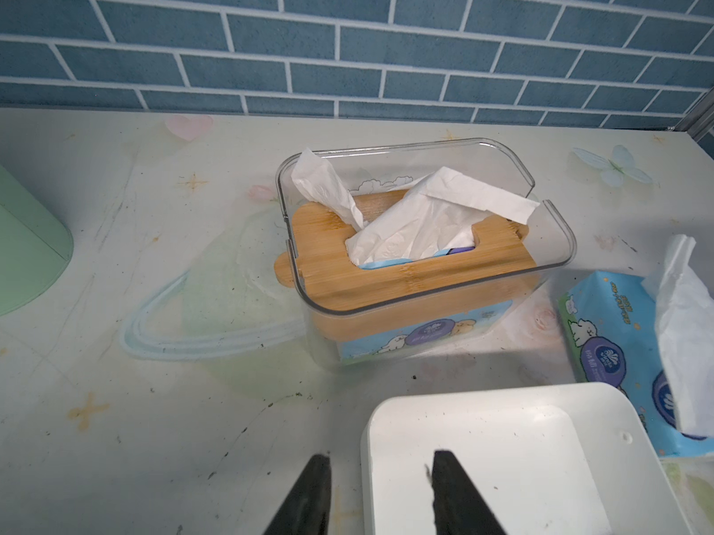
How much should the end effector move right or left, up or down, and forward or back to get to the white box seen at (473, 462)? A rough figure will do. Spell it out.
right by seven centimetres, down by twelve centimetres and forward by eight centimetres
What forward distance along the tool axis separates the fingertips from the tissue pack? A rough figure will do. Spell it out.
thirteen centimetres
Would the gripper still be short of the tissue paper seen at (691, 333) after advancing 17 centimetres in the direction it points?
no
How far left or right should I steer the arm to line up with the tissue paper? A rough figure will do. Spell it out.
right by twenty-one centimetres
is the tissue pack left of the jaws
no
